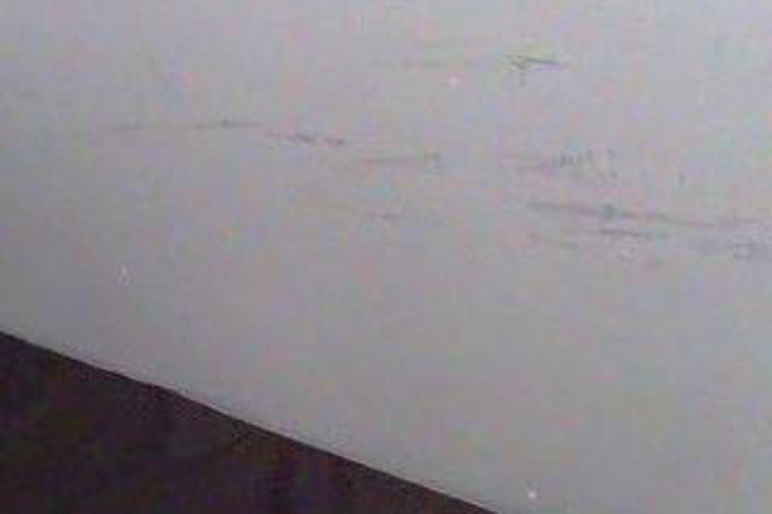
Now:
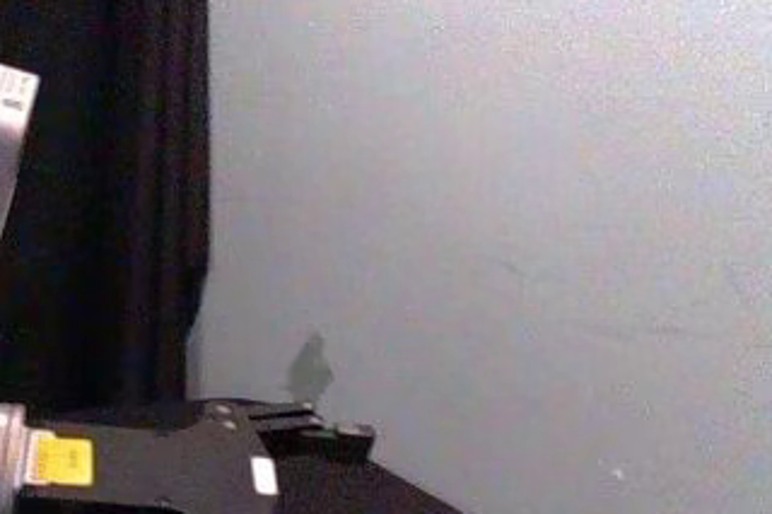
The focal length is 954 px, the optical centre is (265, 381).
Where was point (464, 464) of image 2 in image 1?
[16, 294]
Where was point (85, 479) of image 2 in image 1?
out of view
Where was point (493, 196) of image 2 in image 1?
out of view
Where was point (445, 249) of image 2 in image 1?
out of view
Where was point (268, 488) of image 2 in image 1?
out of view
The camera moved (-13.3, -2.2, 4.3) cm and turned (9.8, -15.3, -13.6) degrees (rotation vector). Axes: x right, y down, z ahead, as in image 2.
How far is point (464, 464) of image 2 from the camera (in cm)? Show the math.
Match in image 1: (16, 294)
Lens distortion: small
Without the rotation = (16, 294) rotated by (-9.8, 15.3, 13.6) degrees = (282, 433)
Parallax in x = 282 - 464 = -182 px
Pixels from centre = 282 - 265 = 17 px
Depth = (focal length * move right - pixels from centre * move ahead) / parallax = (954 * (-13.3) - 17 * 4.3) / (-182) = (-12688.2 - 73.1) / (-182) = -12761.3 / (-182) = 70.1 cm
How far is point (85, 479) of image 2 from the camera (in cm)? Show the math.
Match in image 1: out of view, so can't triangulate
Depth ≈ 35.5 cm
